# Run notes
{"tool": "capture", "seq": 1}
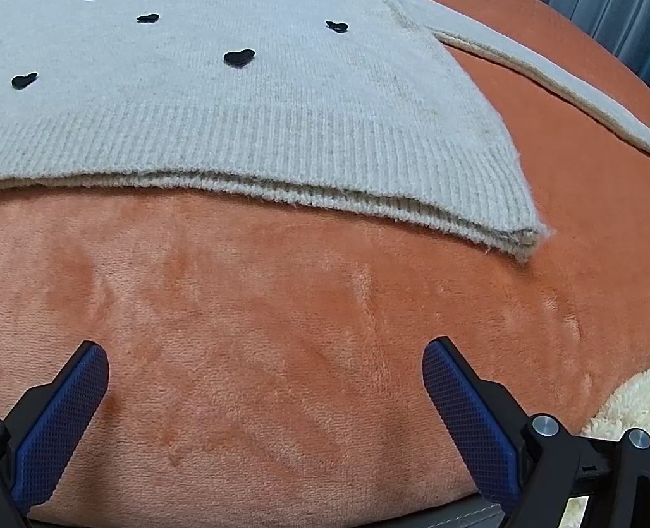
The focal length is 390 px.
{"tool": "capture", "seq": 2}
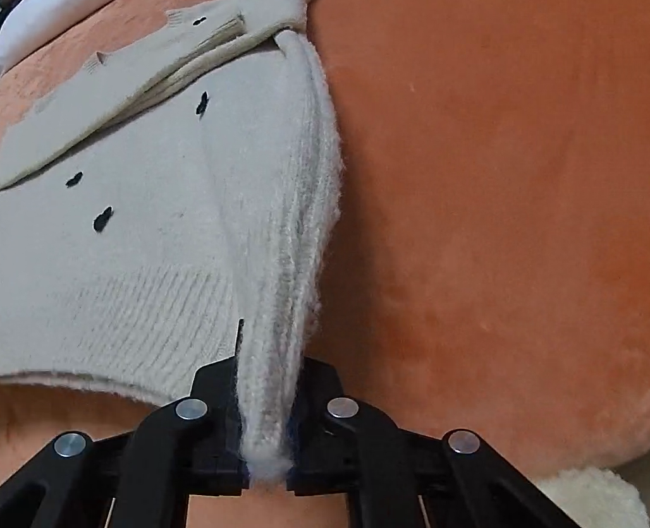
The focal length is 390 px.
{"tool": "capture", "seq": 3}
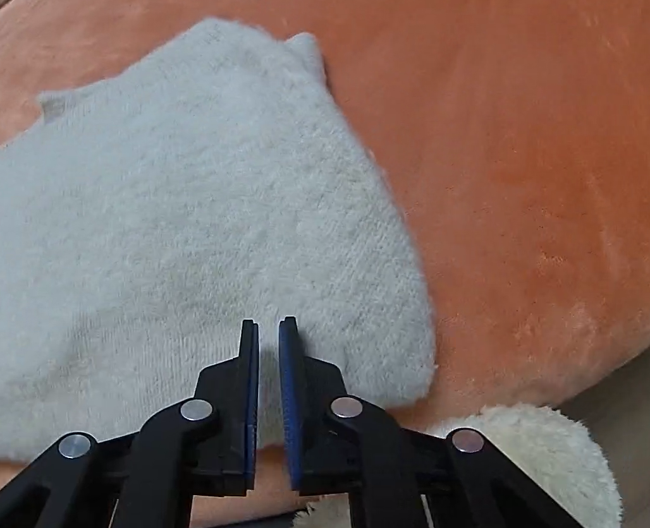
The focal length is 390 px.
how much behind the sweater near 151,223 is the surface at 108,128 1.5 in.
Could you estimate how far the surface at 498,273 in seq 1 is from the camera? 6.2 in.
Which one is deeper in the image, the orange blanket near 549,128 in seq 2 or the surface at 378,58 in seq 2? The surface at 378,58 in seq 2.
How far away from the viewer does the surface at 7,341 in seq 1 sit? 3.7 in.
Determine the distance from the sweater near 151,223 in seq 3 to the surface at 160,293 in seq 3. 1.4 in.
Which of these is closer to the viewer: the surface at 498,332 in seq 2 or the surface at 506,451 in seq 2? The surface at 506,451 in seq 2.
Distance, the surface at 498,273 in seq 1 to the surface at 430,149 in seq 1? 2.7 in.
